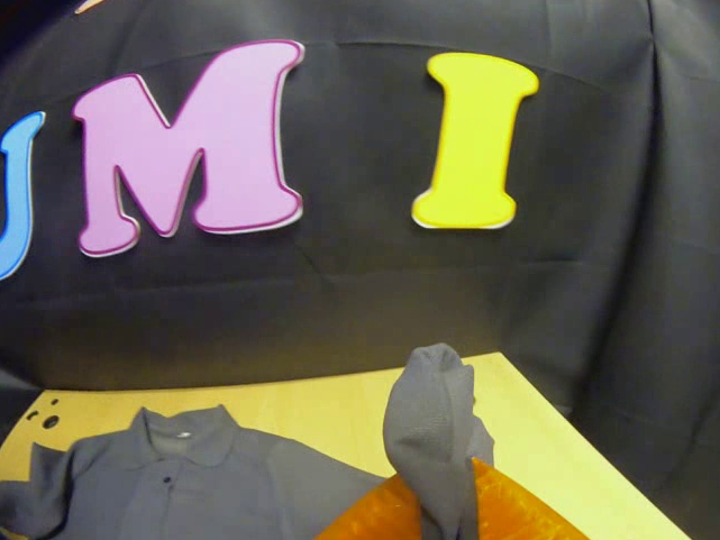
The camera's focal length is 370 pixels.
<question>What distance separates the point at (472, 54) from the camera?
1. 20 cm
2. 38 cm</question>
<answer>2.</answer>
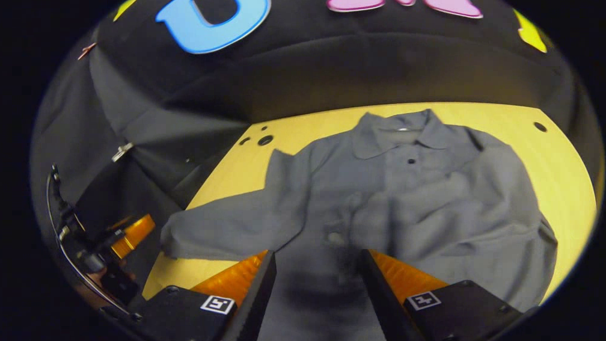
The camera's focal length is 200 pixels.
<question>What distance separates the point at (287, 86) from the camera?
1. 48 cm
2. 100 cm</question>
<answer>1.</answer>
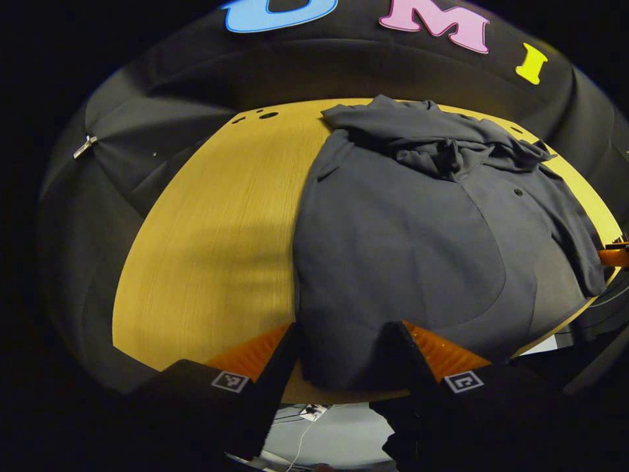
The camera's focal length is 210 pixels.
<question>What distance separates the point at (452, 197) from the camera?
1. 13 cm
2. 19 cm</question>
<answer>2.</answer>
